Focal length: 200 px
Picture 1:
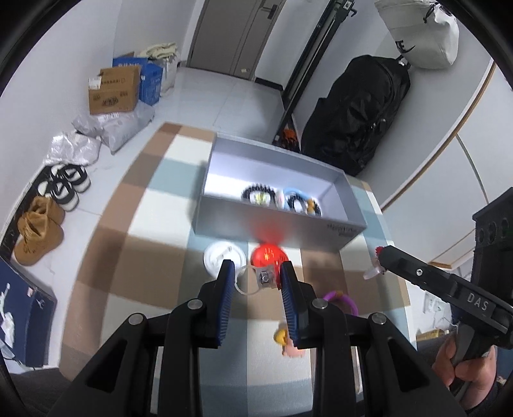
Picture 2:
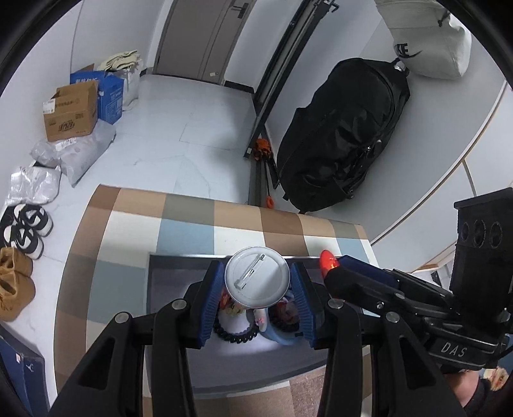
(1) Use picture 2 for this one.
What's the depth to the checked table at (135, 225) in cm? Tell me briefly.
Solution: Somewhere near 18.9cm.
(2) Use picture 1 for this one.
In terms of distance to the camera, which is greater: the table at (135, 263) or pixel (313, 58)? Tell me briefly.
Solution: I think pixel (313, 58).
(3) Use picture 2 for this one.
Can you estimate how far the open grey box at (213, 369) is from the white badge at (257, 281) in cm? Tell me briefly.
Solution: Close to 9.9cm.
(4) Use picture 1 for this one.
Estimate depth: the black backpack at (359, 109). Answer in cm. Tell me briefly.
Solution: Around 40.0cm.
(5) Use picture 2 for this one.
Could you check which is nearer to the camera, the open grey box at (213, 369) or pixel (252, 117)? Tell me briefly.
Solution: It's the open grey box at (213, 369).
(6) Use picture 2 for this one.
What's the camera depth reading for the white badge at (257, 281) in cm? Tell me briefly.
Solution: Close to 11.7cm.
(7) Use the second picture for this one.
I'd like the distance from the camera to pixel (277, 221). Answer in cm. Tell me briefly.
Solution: Roughly 27.5cm from the viewpoint.
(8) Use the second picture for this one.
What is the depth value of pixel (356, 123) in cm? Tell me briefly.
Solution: Estimated at 33.5cm.
